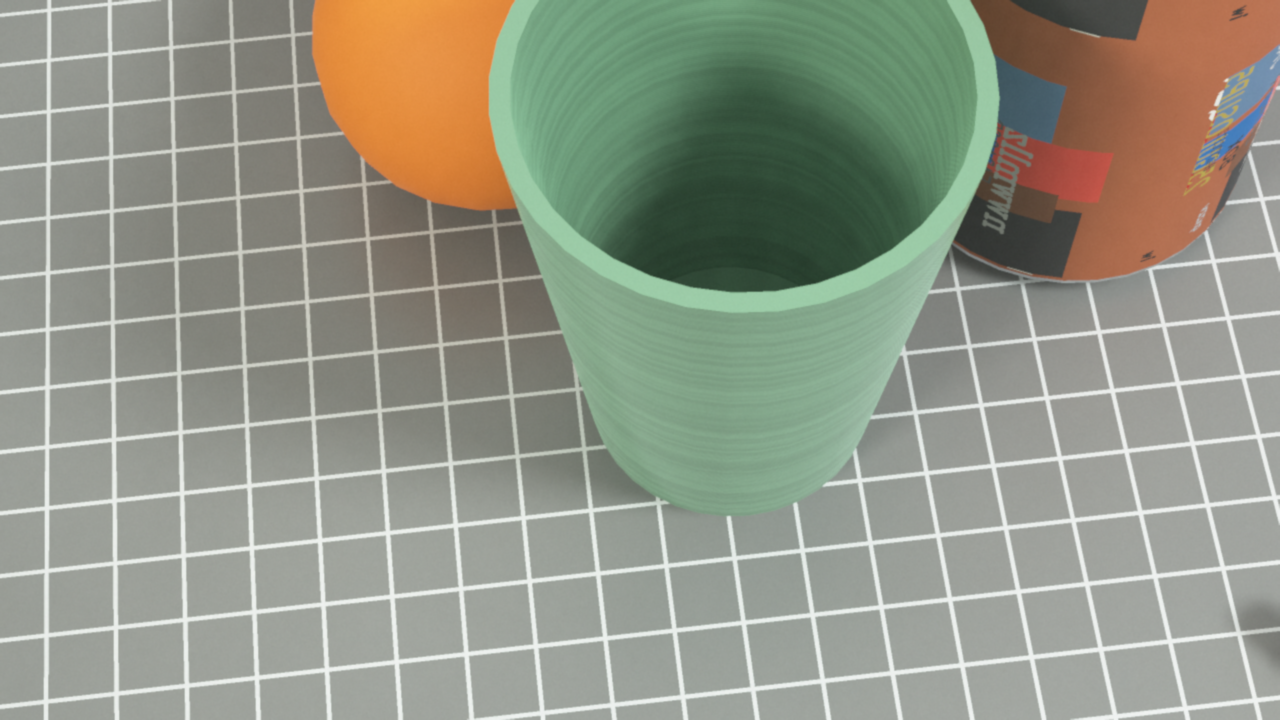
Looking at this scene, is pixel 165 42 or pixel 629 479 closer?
pixel 629 479

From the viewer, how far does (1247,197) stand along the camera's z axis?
415mm

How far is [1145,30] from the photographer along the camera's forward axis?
1.093ft

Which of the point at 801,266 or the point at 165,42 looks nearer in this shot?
the point at 801,266

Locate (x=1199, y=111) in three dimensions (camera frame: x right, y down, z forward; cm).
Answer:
(8.8, -3.9, 35.6)

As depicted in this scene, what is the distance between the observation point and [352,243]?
41.4 cm

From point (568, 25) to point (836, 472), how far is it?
0.326 feet

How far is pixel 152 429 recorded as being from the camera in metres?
0.398

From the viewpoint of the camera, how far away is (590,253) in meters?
0.303

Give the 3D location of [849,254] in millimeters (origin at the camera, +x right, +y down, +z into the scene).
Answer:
(35, -18, 384)

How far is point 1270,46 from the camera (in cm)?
35.0

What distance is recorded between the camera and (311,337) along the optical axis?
405mm

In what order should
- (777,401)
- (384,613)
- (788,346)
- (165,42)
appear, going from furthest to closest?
(165,42) > (384,613) > (777,401) > (788,346)

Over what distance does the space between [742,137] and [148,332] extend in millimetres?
114

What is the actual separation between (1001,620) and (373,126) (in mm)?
134

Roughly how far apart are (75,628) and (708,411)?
0.120 m

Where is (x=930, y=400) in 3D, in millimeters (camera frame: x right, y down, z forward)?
(51, 7, 397)

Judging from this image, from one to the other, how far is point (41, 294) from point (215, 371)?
3.6cm

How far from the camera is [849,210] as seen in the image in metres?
0.376

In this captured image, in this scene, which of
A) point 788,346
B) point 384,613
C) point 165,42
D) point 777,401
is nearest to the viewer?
point 788,346

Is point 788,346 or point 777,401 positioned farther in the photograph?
point 777,401

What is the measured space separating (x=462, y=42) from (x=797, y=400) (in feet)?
0.280

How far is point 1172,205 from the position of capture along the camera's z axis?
15.11 inches
